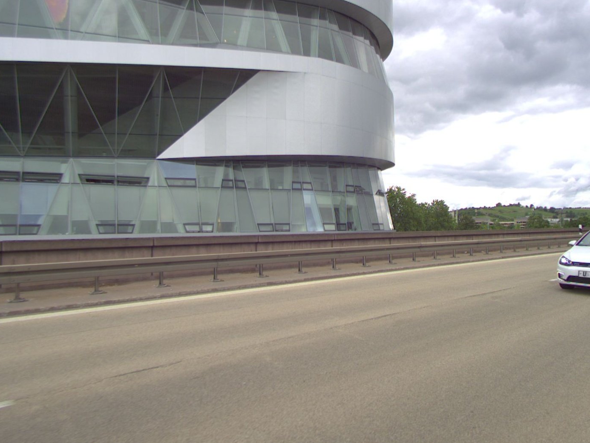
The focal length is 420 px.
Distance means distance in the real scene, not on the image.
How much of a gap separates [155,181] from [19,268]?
1060 inches

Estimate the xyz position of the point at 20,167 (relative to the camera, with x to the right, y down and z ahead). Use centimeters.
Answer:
(-1904, -363, 2953)

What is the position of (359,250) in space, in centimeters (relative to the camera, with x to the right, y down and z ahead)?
(196, 85, 1283)

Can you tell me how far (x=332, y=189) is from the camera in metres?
39.1

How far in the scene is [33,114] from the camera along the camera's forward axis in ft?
95.3

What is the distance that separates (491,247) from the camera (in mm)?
18585

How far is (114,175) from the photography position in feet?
105

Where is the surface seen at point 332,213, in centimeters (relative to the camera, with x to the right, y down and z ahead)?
(346, -66, 3823)

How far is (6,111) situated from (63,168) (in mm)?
4785

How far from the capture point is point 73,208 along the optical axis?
3011cm

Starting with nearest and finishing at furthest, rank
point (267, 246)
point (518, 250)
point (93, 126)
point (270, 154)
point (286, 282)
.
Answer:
point (286, 282) → point (267, 246) → point (518, 250) → point (93, 126) → point (270, 154)

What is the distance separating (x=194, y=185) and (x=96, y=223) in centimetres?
773

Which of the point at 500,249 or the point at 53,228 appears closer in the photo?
the point at 500,249

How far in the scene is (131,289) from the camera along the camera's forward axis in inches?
341

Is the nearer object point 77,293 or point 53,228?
point 77,293

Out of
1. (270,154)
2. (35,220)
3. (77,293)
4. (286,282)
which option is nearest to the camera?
(77,293)

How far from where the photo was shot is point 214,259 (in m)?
9.79

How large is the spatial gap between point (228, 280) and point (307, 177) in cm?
2870

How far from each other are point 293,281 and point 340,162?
31.2 m

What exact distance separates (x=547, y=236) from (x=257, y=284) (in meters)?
18.0

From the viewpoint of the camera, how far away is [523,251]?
18546mm

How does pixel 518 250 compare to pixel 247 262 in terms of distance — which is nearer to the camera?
pixel 247 262

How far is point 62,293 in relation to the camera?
8.19 metres
